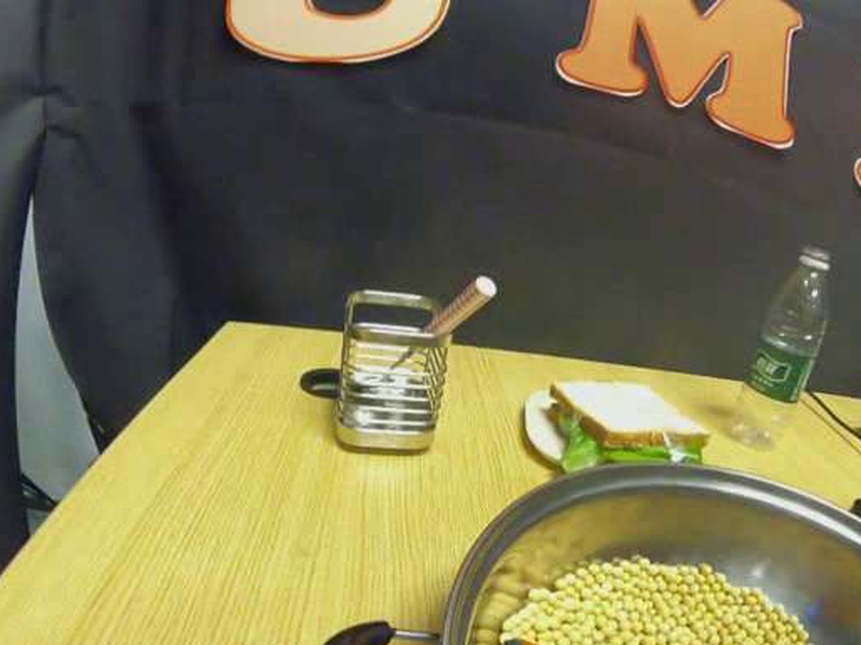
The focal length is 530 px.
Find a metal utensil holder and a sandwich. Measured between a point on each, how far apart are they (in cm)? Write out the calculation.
Metal utensil holder: at (392, 376), depth ≈ 36.1 cm
Sandwich: at (622, 426), depth ≈ 36.0 cm
Difference across the image ≈ 17.1 cm
Depth difference = 36.1 − 36.0 = 0.1 cm
Straight-line distance = √(difference across the image² + depth difference²) = √(17.1² + 0.1²) = 17.1 cm
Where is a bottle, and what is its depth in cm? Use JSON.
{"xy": [793, 331], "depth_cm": 38.6}
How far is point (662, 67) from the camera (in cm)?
46.9
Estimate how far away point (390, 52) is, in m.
0.498
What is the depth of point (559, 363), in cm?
58.4
